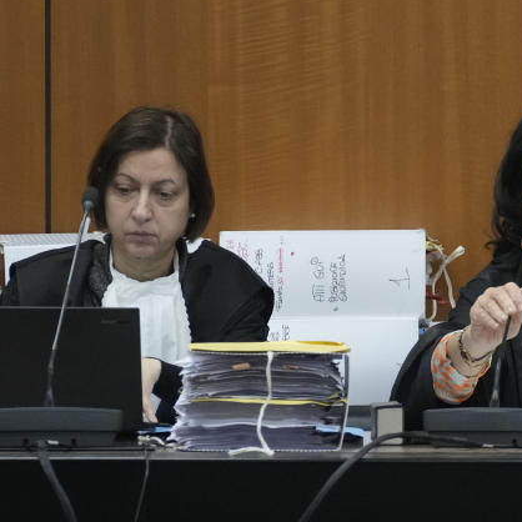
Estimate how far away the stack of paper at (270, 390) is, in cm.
1000.0
